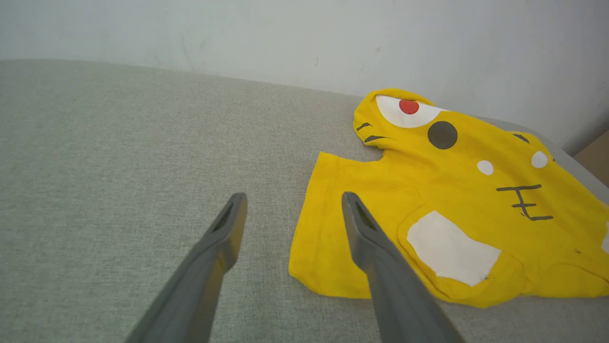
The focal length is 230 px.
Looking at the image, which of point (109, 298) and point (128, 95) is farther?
point (128, 95)

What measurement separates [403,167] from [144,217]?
239 millimetres

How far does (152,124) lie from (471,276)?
0.310 meters

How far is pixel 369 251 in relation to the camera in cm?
7.8

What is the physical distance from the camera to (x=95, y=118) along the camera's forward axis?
0.229m

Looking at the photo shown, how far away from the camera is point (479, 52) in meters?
0.542

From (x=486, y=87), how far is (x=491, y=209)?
1.818 ft

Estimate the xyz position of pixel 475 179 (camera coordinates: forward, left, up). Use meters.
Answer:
(0.256, -0.190, -0.016)

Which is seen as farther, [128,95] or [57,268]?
[128,95]

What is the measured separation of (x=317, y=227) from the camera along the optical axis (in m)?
0.180

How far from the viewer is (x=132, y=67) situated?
0.331 meters

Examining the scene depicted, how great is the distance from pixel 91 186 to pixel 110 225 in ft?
0.139

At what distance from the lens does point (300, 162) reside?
0.235 meters

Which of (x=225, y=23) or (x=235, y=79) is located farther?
(x=225, y=23)

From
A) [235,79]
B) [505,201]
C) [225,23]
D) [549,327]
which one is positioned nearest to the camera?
[549,327]

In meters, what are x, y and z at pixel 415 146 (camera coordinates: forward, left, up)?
(0.267, -0.128, 0.021)

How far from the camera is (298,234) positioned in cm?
17.4

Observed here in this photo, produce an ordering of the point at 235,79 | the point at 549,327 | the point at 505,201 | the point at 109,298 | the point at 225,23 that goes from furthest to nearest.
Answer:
the point at 225,23 → the point at 235,79 → the point at 505,201 → the point at 549,327 → the point at 109,298

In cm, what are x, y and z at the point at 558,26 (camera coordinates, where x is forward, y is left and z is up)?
(50.9, -59.8, 32.6)

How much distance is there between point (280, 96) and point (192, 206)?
0.215 metres

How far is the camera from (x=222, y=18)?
1.436 feet

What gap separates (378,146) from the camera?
10.76 inches

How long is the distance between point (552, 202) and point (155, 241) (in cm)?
37.7
